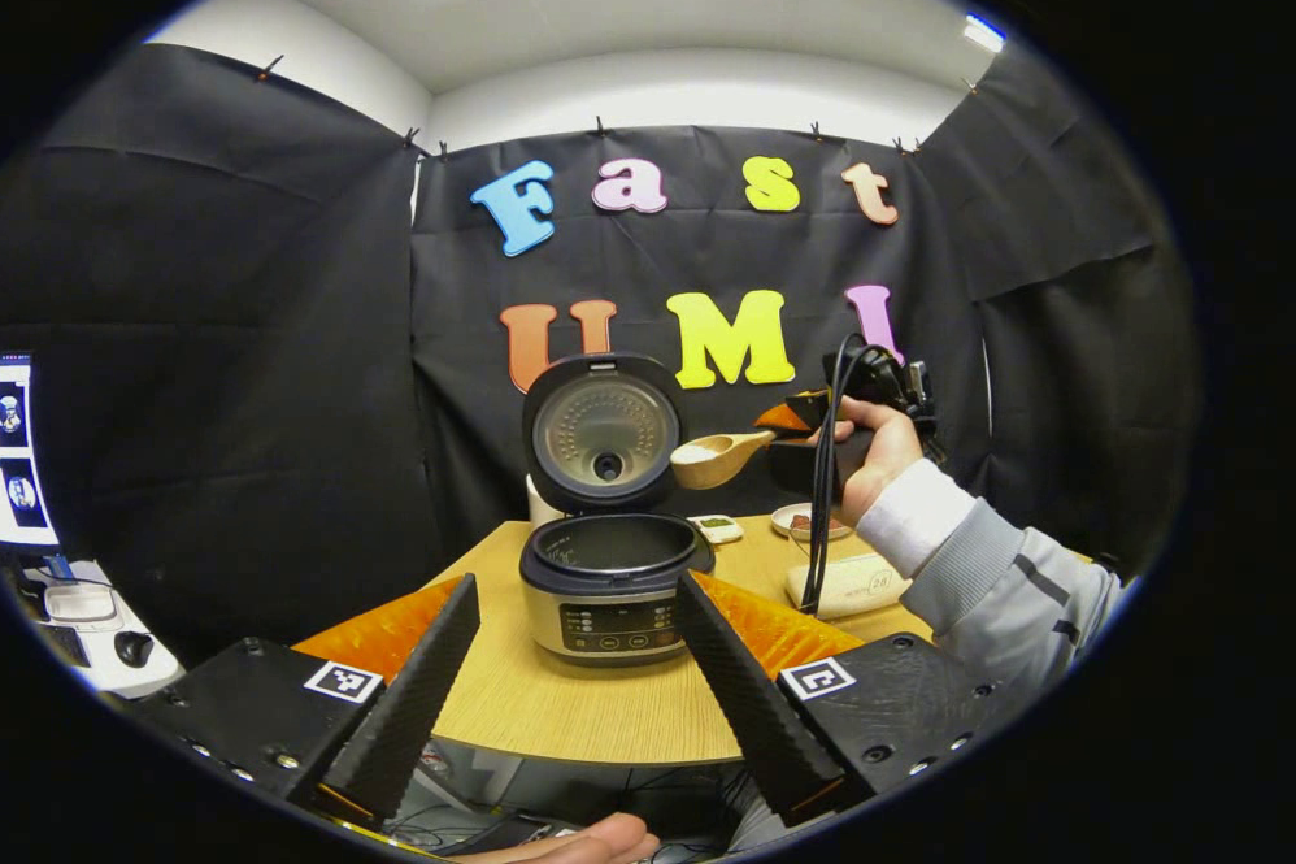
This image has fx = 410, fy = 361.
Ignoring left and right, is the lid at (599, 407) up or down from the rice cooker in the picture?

up

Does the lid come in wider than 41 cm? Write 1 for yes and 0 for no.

0

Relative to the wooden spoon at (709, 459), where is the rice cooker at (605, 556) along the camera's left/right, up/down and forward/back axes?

left 10.4 cm, down 18.2 cm and forward 12.8 cm

